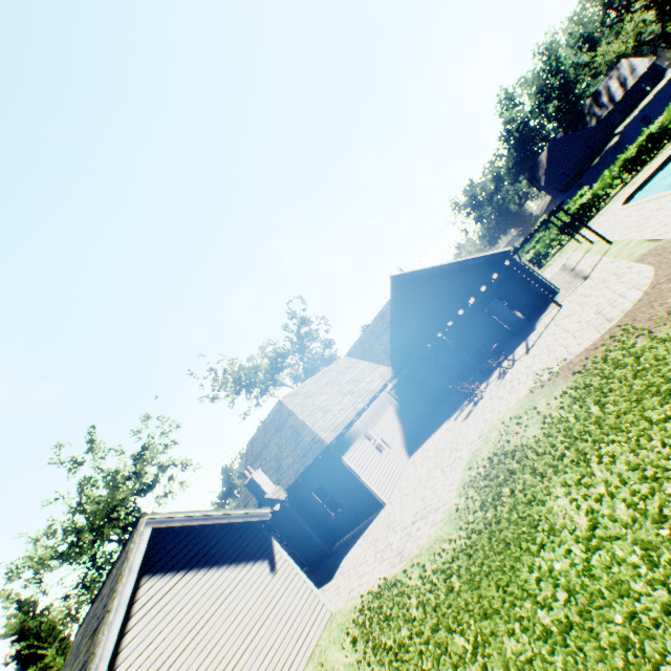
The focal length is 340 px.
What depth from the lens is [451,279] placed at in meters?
20.4

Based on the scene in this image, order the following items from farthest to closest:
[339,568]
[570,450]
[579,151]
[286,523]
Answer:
[579,151], [286,523], [339,568], [570,450]

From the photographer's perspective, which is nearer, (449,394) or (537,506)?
(537,506)

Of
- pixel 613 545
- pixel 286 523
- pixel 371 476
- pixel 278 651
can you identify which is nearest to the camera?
pixel 613 545

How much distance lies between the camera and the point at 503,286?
19.2 meters

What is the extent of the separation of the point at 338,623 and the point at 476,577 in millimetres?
5498

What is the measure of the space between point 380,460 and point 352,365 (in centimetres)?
1165

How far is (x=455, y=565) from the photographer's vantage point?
6.79 metres

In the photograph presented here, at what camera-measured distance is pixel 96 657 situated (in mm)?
6648

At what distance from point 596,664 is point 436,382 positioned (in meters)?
19.4

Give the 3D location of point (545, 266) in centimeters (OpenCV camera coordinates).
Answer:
(1921, -627, 3066)

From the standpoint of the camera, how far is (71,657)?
11328 mm

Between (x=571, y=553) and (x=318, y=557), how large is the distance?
1439cm

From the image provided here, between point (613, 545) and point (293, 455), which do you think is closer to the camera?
point (613, 545)

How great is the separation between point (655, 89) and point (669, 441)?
72395 millimetres

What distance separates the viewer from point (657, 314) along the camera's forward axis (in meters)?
7.61

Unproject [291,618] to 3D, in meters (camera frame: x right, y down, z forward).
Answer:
(-1.22, 7.95, 9.44)

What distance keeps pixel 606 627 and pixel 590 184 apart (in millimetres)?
74677

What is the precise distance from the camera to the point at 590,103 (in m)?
58.7

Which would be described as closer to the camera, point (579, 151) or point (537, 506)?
point (537, 506)

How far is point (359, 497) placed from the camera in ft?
48.9

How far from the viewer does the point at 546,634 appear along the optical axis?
4117 millimetres

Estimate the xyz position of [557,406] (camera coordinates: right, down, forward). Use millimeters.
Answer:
(5468, 1745, 8273)
